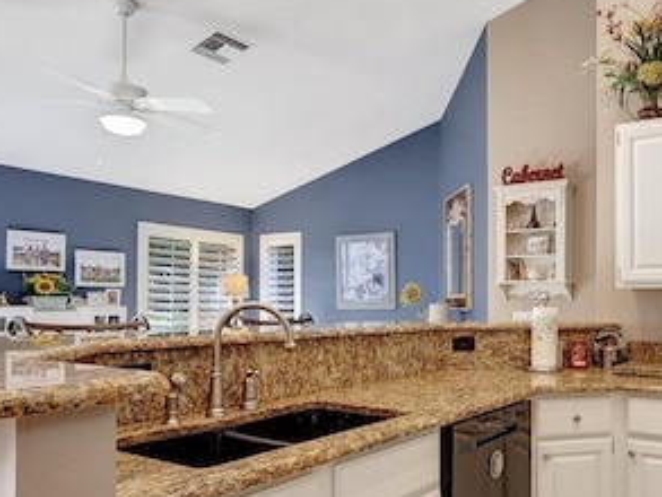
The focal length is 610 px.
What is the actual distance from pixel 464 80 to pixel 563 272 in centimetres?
252

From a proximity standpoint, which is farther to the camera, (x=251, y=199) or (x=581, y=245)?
(x=251, y=199)

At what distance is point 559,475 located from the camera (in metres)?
2.15

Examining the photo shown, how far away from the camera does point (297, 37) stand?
4.87m

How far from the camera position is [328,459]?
4.29 ft

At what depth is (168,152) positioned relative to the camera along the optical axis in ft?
22.5

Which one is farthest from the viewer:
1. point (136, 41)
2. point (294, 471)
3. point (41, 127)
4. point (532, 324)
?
point (41, 127)

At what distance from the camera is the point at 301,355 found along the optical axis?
6.99ft

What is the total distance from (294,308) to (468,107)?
3.79 metres

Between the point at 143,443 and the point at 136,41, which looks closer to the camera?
the point at 143,443

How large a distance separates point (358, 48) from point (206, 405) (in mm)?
3903

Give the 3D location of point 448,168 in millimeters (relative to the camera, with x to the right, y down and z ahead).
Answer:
(1225, -791, 6222)

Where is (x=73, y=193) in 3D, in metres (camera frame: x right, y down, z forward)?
(-2.55, -0.51, 7.18)

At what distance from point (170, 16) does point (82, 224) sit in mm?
3349

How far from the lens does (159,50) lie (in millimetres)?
4900

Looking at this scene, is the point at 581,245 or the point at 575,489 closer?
the point at 575,489

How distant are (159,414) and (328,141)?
5480mm

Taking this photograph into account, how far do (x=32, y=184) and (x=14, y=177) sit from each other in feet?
0.55

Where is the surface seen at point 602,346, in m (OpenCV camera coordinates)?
(1.29, 0.46, 2.69)

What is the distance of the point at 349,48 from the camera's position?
5.12 metres

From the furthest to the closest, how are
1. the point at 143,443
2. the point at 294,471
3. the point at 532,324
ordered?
the point at 532,324, the point at 143,443, the point at 294,471

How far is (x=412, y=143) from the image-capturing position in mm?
7145

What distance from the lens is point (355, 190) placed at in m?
7.63
